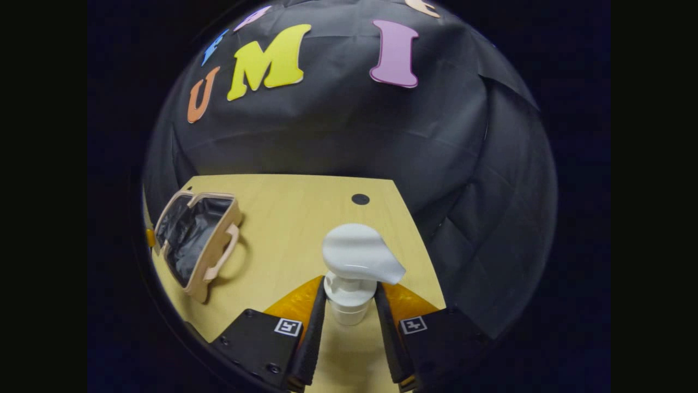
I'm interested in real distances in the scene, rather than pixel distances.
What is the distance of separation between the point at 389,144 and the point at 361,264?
0.64 m

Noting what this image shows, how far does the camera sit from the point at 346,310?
12.3 centimetres

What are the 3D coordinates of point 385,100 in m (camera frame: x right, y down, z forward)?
(0.133, -0.443, 0.497)

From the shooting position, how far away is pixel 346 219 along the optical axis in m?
0.48

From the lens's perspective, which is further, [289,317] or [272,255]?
[272,255]

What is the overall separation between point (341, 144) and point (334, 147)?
0.097ft

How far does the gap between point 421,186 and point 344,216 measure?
0.45 m

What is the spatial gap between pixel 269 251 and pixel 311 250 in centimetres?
9.8

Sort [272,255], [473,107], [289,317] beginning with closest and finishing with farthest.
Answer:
[289,317] < [272,255] < [473,107]

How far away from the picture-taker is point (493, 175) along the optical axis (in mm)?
561

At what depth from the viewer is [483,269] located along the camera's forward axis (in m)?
0.59

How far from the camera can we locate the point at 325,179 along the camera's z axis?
64.5cm

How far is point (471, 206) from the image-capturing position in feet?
2.30

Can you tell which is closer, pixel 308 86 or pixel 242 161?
pixel 308 86

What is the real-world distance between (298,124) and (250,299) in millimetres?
618

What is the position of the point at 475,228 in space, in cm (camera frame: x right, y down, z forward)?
(59.9, 8.4, 67.5)

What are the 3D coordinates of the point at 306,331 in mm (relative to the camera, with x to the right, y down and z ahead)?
(-21, 69, 70)

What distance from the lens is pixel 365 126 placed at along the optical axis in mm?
567

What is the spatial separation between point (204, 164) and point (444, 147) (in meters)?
1.08

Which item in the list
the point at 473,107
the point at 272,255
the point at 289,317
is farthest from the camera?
the point at 473,107

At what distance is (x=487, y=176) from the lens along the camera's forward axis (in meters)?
0.60

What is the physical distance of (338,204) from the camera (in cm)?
53.1

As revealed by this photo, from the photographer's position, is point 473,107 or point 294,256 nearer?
point 294,256
